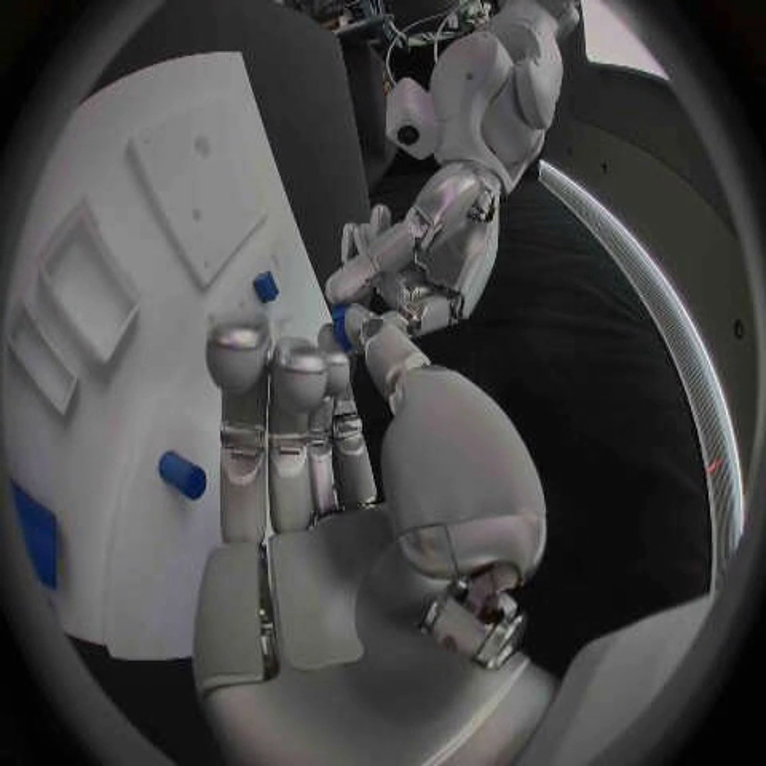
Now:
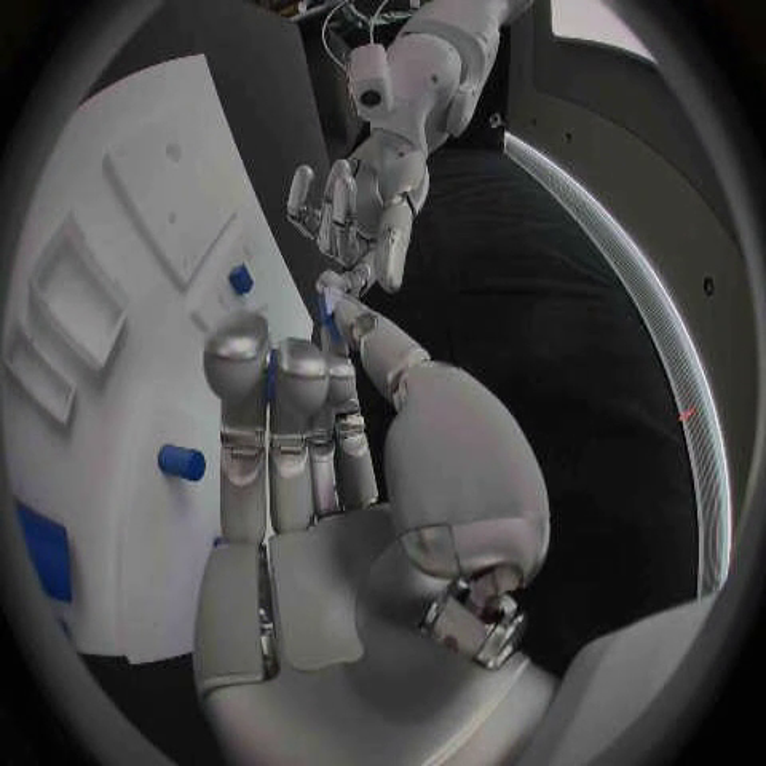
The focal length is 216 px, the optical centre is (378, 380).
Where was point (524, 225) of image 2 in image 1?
[557, 257]
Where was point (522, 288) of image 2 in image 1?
[553, 322]
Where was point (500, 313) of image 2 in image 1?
[530, 347]
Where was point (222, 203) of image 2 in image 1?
[251, 206]
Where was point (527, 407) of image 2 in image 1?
[552, 448]
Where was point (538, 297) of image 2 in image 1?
[569, 333]
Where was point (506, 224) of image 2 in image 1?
[539, 254]
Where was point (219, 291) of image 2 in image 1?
[241, 296]
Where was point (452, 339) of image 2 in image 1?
[480, 369]
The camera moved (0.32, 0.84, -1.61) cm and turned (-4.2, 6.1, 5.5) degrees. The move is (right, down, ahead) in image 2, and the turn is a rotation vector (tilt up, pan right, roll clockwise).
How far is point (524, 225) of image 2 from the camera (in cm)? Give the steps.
In image 1: (557, 257)
Lens distortion: too large to triangulate
Estimated depth ≈ 104.8 cm
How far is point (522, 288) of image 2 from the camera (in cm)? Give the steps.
In image 1: (553, 322)
Lens distortion: too large to triangulate
Estimated depth ≈ 85.3 cm
